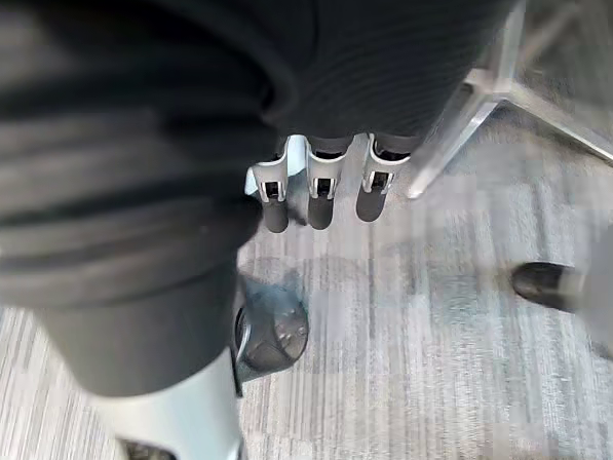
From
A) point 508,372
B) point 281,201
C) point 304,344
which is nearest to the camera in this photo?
point 281,201

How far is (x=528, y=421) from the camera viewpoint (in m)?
0.459

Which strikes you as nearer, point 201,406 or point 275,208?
point 201,406

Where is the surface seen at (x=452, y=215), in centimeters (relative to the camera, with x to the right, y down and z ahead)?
(26.6, -2.7, 57.1)

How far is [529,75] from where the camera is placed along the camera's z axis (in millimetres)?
552

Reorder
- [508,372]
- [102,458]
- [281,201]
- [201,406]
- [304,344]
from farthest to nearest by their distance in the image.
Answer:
[102,458] → [304,344] → [508,372] → [281,201] → [201,406]

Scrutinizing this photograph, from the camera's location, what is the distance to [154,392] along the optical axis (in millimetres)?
60

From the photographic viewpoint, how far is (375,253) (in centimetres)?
61.2

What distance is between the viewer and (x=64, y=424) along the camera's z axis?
89.2 centimetres

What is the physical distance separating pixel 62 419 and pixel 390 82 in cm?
128.4

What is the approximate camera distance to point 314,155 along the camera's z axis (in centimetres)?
13.3

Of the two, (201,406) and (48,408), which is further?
(48,408)

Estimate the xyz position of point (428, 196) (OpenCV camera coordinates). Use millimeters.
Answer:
(232, -63, 595)

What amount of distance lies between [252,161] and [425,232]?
0.570m

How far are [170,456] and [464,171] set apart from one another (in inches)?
24.53

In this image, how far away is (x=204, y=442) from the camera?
0.226 feet

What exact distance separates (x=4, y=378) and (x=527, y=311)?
1.664 meters

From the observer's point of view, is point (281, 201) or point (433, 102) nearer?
point (433, 102)

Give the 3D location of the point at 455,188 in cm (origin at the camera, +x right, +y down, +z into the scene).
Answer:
(27.4, -7.6, 57.8)

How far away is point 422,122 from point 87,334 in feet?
0.285

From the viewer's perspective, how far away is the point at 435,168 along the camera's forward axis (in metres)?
0.582

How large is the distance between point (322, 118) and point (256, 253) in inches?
26.77

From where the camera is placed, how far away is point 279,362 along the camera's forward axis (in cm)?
56.4
